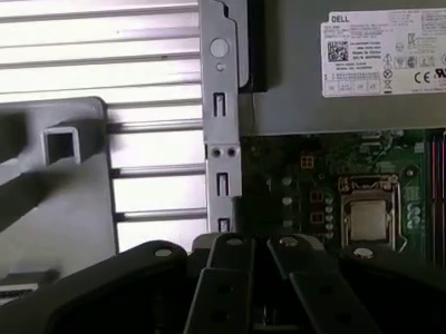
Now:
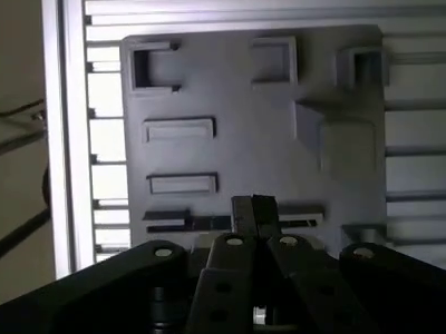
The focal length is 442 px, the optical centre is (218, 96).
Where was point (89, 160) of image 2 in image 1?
out of view
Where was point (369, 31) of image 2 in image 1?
[90, 103]
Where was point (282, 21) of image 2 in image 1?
[8, 95]
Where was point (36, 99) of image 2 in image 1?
out of view
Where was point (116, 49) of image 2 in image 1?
out of view
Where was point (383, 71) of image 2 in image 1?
[77, 150]
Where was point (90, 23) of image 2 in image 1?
out of view
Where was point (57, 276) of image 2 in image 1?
out of view
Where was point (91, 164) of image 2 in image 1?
out of view
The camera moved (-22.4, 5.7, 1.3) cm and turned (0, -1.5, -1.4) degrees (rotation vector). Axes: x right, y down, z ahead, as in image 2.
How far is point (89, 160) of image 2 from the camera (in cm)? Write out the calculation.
In image 1: out of view, so can't triangulate
Estimated depth ≈ 37.9 cm
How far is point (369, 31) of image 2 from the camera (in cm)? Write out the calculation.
In image 1: (90, 103)
Lens distortion: small
With the camera's turn undone = (90, 103) rotated by (0, 1.5, 1.4) degrees = (102, 100)
Parallax in x = 102 − 369 = -267 px
Pixels from centre = 102 − 218 = -116 px
Depth = (focal length × move right − pixels from centre × move ahead) / parallax = (442 × (-22.4) − (-116) × 1.3) / (-267) = (-9900.8 − (-150.8)) / (-267) = -9750 / (-267) = 36.5 cm
